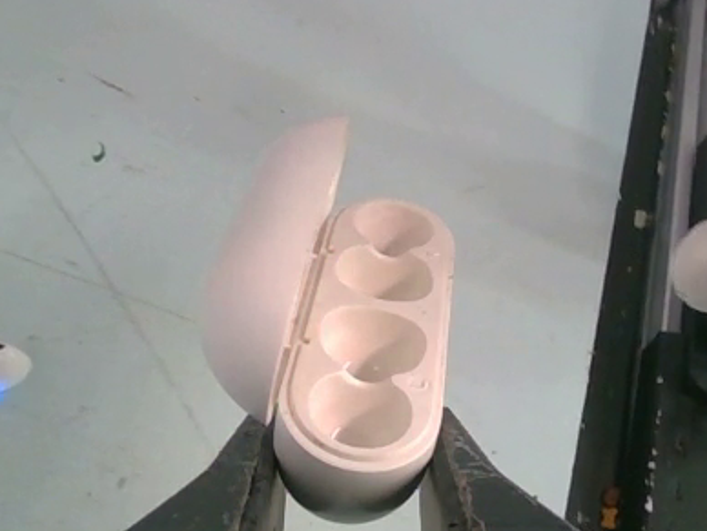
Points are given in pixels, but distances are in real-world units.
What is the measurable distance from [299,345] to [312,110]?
32.3 centimetres

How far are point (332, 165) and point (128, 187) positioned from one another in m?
0.253

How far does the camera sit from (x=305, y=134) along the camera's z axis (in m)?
0.136

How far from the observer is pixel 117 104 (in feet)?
1.292

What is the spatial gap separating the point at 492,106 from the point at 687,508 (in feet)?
0.820

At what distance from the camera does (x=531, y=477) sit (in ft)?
1.058

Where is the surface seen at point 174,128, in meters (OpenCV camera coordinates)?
(-0.088, -0.066, 0.393)

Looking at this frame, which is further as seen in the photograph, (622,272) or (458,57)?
(458,57)

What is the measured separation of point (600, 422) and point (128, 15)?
32.4 centimetres

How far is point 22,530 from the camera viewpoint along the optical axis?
26.3cm

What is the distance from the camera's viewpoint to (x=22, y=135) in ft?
1.205

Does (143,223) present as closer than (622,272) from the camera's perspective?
Yes

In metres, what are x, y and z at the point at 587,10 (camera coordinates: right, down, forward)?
(0.165, -0.179, 0.561)

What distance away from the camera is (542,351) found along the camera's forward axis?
36.6cm

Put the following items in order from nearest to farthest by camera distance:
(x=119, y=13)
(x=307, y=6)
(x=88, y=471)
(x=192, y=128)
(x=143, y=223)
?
1. (x=88, y=471)
2. (x=143, y=223)
3. (x=192, y=128)
4. (x=119, y=13)
5. (x=307, y=6)

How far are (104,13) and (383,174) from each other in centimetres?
17.4

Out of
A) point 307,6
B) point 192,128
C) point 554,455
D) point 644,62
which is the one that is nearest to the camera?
point 554,455

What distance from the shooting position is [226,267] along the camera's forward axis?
11.5 centimetres

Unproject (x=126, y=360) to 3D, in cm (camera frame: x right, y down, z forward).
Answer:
(-9.0, 3.8, 31.0)

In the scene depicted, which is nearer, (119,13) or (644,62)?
(119,13)

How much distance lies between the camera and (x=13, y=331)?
30.7 centimetres

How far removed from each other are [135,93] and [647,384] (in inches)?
11.41

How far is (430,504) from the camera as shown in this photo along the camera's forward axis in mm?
115
